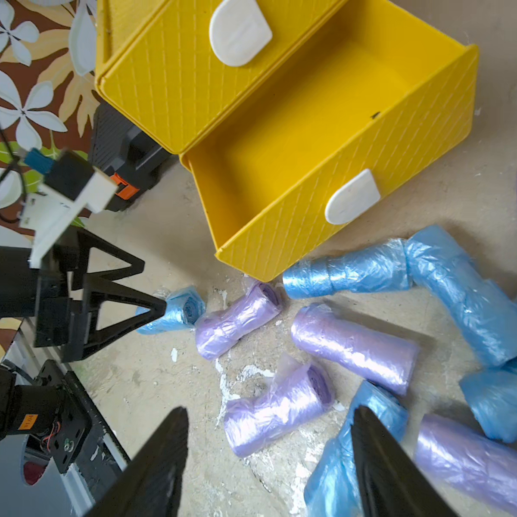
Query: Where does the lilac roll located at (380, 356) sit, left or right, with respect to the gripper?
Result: right
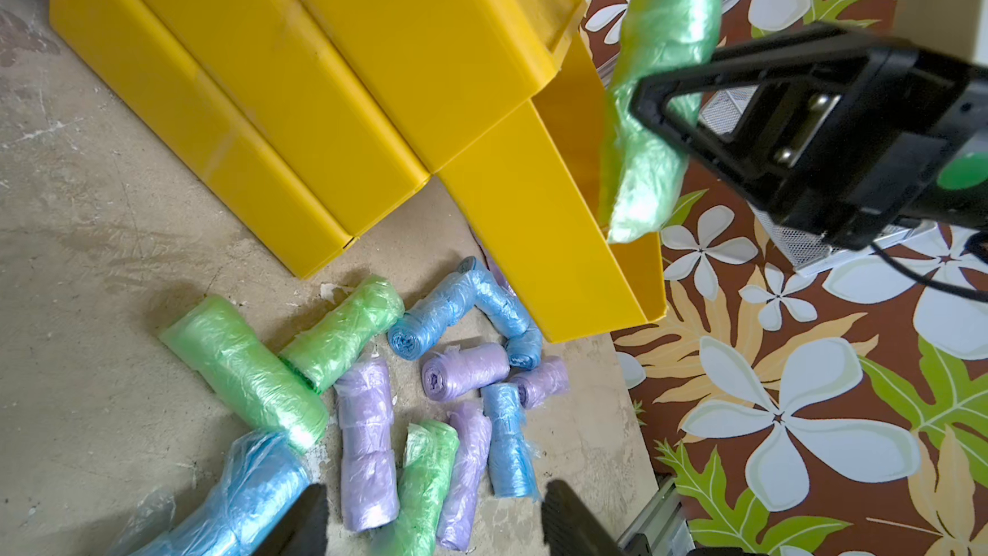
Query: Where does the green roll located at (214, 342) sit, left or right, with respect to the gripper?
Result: left
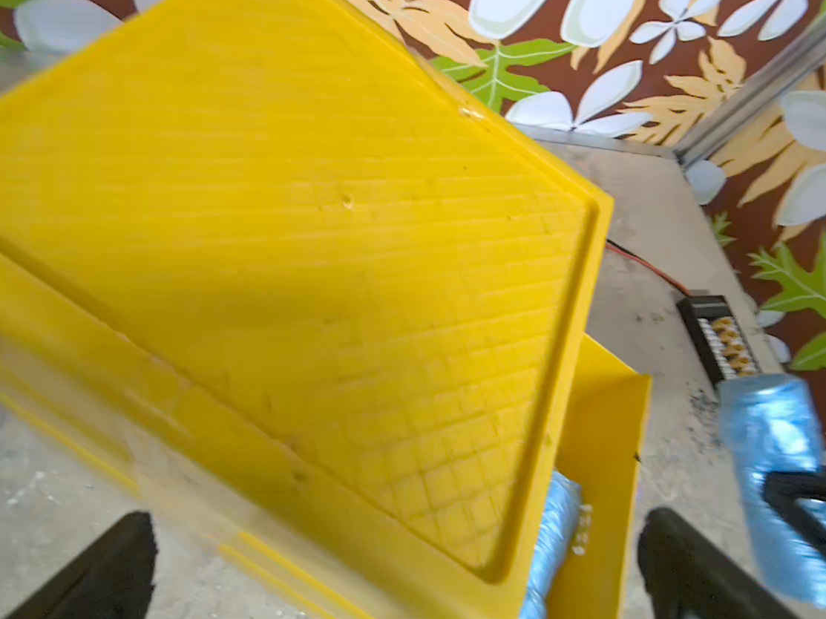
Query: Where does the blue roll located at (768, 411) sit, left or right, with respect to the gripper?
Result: right
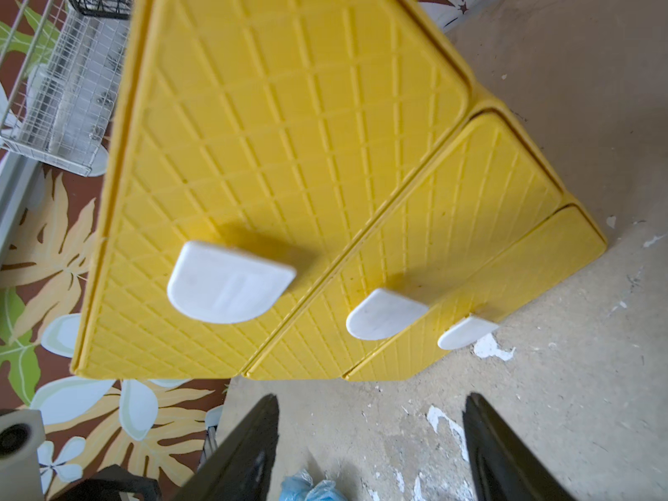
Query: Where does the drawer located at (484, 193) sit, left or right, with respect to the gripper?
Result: right
